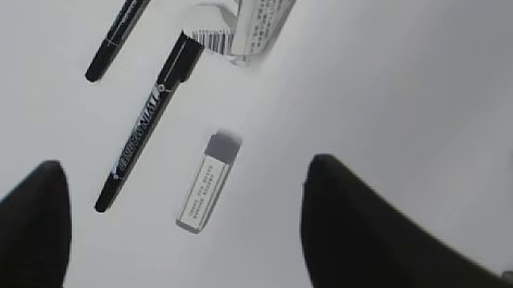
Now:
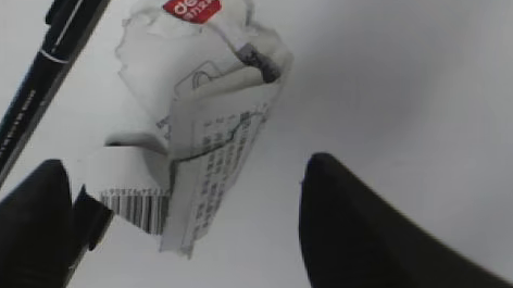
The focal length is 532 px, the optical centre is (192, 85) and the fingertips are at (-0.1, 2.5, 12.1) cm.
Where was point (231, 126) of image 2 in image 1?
out of view
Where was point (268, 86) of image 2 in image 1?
out of view
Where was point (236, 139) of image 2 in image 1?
out of view
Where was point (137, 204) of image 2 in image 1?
[215, 39]
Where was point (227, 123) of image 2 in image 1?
out of view
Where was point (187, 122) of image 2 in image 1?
out of view
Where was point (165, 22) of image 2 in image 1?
out of view
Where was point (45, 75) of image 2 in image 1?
out of view
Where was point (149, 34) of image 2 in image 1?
out of view
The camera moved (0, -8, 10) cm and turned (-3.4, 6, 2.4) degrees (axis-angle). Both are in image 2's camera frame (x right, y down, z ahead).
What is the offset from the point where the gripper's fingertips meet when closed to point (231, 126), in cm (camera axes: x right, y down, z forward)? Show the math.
In image 1: out of view, so can't triangulate
Depth by eye ≈ 15.6 cm
Right of the camera = (x − centre x) × depth / focal length = (231 − 192) × 15.6 / 532 = 1.1 cm
Down from the camera = (y − centre y) × depth / focal length = (126 − 85) × 15.6 / 532 = 1.2 cm
Offset = (right, down, depth) − fingertips = (1.1, 1.2, 15.6) − (-0.1, 2.5, 12.1) = (1.2, -1.3, 3.5) cm
Would the fingertips close on that exact spot? no
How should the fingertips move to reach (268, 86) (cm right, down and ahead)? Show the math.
In image 1: out of view, so can't triangulate
Depth by eye ≈ 16.1 cm
Right of the camera = (x − centre x) × depth / focal length = (268 − 192) × 16.1 / 532 = 2.3 cm
Down from the camera = (y − centre y) × depth / focal length = (86 − 85) × 16.1 / 532 = 0.0 cm
Offset = (right, down, depth) − fingertips = (2.3, 0.0, 16.1) − (-0.1, 2.5, 12.1) = (2.4, -2.5, 4.0) cm
Would the fingertips close on that exact spot? no
